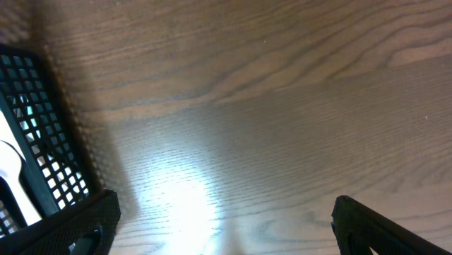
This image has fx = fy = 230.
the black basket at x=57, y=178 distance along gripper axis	125 millimetres.
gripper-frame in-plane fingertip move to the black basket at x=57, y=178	179 millimetres left, then 80 millimetres down.
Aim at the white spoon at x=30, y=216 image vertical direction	Down.
